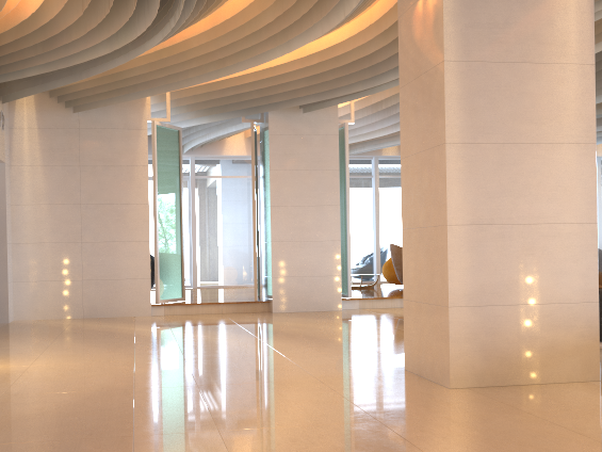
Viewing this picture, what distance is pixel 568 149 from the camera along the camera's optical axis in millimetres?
7352

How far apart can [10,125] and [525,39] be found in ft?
36.4

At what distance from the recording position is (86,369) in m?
8.96

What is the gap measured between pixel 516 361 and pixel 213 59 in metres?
7.16

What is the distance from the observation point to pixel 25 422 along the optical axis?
6.15 meters

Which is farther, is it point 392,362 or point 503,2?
point 392,362

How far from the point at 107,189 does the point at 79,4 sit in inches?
236

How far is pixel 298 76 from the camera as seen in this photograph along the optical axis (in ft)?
48.5

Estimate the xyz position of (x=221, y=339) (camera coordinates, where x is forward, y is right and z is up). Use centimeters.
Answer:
(1172, -99, -141)

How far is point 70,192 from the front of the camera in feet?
53.6

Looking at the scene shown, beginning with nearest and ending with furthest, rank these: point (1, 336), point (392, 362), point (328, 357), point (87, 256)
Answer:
point (392, 362) < point (328, 357) < point (1, 336) < point (87, 256)

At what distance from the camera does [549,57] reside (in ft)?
24.1

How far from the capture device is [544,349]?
23.9 feet

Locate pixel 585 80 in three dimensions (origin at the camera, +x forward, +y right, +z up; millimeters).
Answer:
(7393, 2239, 1144)

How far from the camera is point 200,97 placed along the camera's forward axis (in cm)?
1688

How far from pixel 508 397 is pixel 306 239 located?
1019cm

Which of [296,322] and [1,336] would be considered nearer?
[1,336]

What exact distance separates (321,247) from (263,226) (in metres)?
1.36

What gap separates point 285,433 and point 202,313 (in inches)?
443

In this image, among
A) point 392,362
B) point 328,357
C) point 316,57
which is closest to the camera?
point 392,362

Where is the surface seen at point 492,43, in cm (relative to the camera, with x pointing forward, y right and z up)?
(727, 148, 140)

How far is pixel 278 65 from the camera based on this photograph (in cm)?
1487

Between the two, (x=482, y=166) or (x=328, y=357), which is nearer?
(x=482, y=166)
